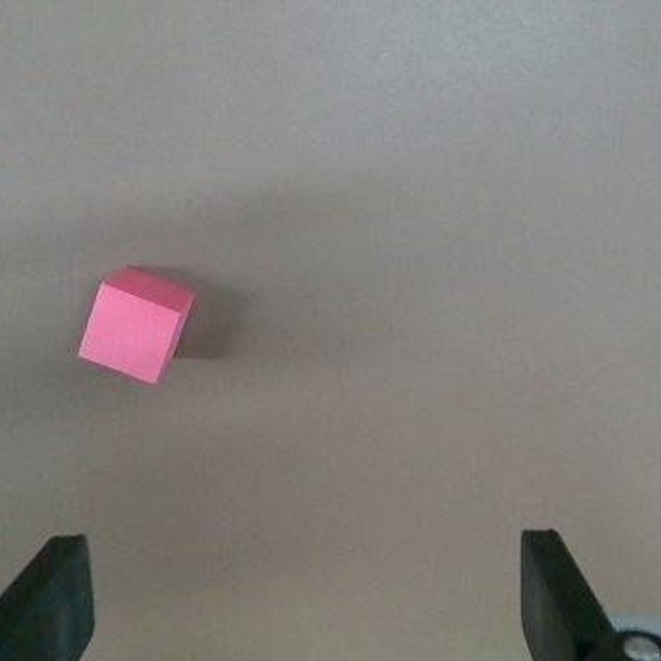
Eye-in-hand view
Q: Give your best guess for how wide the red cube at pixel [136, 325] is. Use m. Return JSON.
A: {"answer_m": 0.063}
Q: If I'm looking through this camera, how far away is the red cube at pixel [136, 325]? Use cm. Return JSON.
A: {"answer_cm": 51.8}
